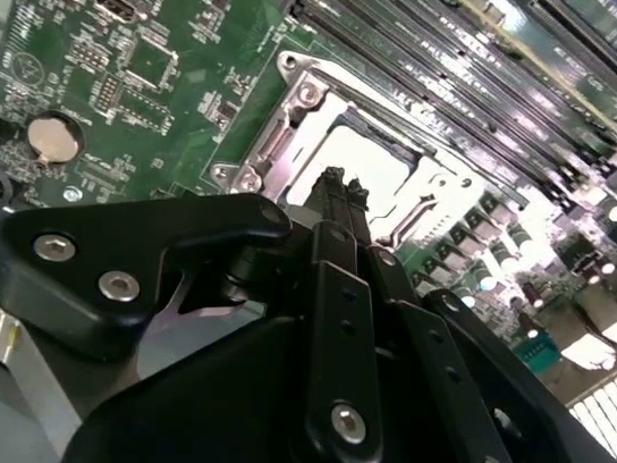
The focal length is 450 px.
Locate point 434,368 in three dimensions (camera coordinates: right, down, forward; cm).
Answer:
(2.3, 2.5, 8.2)

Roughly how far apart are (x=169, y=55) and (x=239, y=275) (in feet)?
0.354

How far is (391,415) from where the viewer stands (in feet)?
0.254

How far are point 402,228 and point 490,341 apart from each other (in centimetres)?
10.3

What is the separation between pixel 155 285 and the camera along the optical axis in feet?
0.247

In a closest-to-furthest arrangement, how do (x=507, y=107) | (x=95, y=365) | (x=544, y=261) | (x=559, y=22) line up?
(x=95, y=365) < (x=559, y=22) < (x=507, y=107) < (x=544, y=261)

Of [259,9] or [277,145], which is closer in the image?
[259,9]

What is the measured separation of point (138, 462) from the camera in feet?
0.172

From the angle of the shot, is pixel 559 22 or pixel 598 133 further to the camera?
pixel 598 133

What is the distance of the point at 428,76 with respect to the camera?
0.175 meters

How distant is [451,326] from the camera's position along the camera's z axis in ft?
0.362

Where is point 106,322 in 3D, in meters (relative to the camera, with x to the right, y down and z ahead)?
(-0.030, 0.014, 0.066)

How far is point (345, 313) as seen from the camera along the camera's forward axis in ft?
0.281

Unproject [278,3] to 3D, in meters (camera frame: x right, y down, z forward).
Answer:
(-0.010, -0.074, 0.146)

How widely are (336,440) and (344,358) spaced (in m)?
0.017

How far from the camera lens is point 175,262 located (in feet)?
0.293

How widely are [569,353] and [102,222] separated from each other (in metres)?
0.227

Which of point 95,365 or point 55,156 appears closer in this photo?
point 95,365

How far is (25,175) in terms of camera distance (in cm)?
19.7

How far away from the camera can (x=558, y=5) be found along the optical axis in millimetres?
156

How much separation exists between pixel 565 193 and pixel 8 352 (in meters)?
0.204

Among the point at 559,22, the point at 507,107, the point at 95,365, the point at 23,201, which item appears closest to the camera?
the point at 95,365

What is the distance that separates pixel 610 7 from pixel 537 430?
0.518 ft
